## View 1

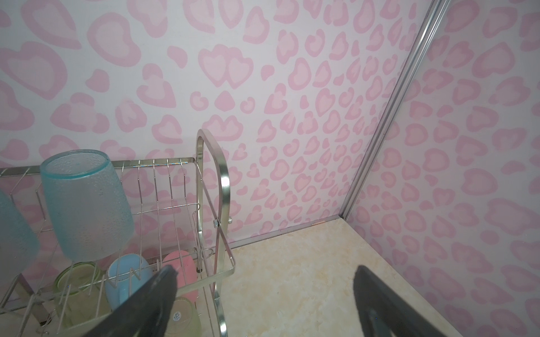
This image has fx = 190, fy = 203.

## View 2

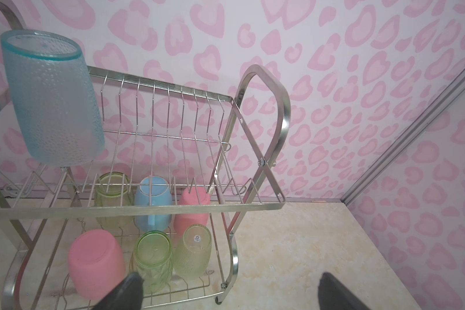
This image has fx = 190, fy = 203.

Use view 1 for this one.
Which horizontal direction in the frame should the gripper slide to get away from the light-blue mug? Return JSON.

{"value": "right"}

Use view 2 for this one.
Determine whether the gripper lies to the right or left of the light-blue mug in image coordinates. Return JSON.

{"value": "right"}

